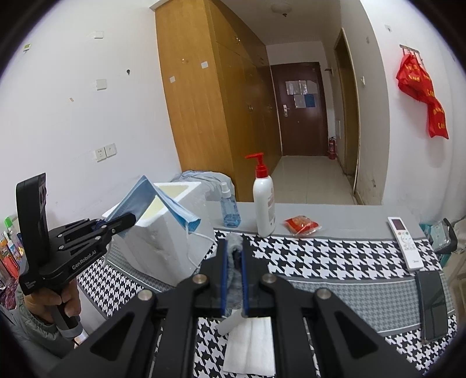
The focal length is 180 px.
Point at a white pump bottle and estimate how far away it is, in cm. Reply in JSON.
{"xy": [263, 209], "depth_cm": 39.3}
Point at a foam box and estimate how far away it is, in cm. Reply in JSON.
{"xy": [162, 241], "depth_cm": 27.5}
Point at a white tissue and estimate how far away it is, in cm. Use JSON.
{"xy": [250, 345], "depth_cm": 19.5}
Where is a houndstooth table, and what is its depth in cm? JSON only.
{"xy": [334, 261], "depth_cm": 30.7}
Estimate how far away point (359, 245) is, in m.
0.321
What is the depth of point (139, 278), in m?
0.350
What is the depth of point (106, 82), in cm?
85.5
